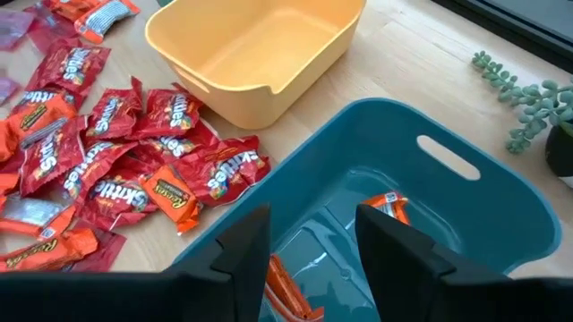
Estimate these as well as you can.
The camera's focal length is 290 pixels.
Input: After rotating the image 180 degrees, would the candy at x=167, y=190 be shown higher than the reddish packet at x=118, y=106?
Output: yes
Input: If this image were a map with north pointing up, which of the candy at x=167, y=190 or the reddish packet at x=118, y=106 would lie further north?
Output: the reddish packet
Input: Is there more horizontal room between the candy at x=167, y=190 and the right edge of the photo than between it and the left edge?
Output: yes
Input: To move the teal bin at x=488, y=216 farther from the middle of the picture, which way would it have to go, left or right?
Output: right
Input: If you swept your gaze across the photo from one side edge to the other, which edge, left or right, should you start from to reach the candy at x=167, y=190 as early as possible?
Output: left
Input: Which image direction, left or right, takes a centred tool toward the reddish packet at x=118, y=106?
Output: left
